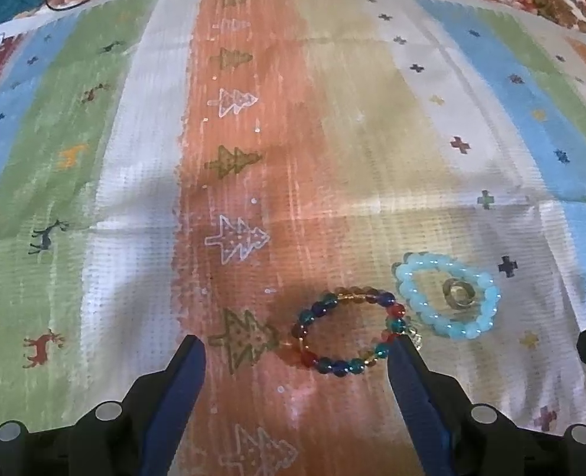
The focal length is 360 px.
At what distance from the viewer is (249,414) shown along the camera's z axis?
0.598 ft

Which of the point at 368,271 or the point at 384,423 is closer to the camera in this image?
the point at 384,423

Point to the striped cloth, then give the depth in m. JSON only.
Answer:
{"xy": [348, 129], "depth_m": 0.289}

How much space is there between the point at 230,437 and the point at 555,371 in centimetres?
22.3

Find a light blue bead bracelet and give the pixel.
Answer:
(446,297)

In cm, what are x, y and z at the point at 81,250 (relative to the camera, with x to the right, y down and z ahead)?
(-14.7, 0.7, 22.1)

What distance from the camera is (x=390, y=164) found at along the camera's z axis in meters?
0.271

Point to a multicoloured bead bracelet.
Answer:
(345, 329)

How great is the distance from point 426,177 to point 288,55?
0.187 m

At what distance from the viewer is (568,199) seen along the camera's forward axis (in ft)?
0.888

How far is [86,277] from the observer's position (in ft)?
0.698

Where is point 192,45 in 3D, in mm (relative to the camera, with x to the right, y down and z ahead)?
(-106, -206, 337)

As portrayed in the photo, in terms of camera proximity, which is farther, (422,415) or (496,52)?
(496,52)

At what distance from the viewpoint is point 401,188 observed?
261mm

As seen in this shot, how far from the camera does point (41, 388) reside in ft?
0.574

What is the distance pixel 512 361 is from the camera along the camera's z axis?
0.202 m

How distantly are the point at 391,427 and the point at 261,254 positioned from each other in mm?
135

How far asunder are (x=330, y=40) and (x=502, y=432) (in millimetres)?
391

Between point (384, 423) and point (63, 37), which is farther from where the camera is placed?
point (63, 37)

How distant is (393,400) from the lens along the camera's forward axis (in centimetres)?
19.3
